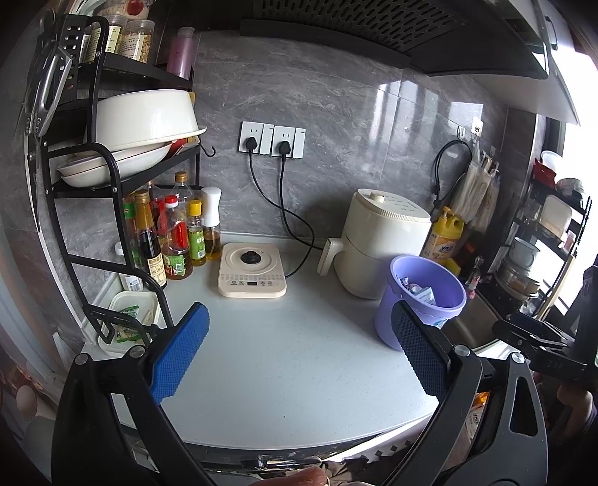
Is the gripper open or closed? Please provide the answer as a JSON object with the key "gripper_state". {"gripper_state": "open"}
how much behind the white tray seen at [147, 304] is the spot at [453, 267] ~324 mm.
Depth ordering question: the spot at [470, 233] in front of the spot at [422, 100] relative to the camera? No.
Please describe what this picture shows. The picture shows a kitchen counter viewed from a gripper with blue pads, with a rack of bottles and bowls on the left, a small cooking appliance near the wall, and a white air fryer and a purple bucket on the right.
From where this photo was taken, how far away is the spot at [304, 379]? ~375 mm.
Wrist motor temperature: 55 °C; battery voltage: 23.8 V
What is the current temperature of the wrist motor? The wrist motor temperature is 55 °C.
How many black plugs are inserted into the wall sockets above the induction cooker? Two plugs
